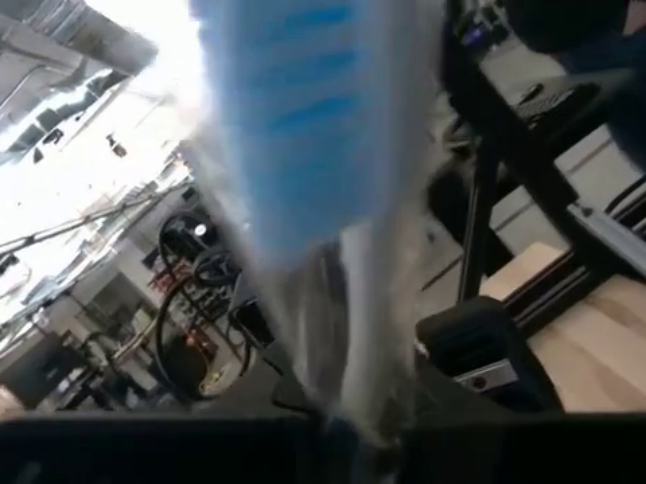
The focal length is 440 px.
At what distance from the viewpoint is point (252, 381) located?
6.6 centimetres

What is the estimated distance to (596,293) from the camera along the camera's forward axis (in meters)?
0.580

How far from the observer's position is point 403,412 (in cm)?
6.2

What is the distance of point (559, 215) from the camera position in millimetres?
590

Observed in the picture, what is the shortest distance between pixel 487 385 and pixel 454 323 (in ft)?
0.097

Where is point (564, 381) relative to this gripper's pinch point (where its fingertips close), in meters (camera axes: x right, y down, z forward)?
(0.265, 0.134, 0.389)

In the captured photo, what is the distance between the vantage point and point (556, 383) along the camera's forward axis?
0.502 m

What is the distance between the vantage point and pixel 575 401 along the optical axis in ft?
1.530

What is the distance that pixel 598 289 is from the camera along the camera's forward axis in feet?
1.921

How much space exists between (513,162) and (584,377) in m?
0.260

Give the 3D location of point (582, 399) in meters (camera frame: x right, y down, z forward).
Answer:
(0.265, 0.163, 0.463)

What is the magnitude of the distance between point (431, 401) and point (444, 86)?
515 millimetres

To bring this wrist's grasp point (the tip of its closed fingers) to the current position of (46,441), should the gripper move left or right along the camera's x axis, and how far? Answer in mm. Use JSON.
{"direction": "left", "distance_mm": 24}

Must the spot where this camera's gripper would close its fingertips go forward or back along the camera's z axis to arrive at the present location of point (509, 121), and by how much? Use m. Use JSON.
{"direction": "forward", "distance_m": 0.431}

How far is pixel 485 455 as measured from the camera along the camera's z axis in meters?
0.042

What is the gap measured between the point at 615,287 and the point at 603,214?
0.092 m

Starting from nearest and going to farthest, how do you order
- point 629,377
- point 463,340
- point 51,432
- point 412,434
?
point 51,432 → point 412,434 → point 463,340 → point 629,377

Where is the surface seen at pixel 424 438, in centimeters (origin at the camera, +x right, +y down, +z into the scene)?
(1.2, 2.4, 5.4)

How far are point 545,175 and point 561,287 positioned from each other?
0.513 feet

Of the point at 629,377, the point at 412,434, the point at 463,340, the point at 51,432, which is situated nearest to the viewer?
the point at 51,432

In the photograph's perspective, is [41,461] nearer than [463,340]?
Yes

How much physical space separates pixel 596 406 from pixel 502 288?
256 mm

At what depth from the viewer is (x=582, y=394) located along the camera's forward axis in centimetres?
47.0

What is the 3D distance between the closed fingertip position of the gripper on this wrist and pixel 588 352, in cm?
50.9

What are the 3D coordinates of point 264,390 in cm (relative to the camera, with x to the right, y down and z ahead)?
(-0.9, 2.2, 6.3)

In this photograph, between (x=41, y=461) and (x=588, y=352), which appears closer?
(x=41, y=461)
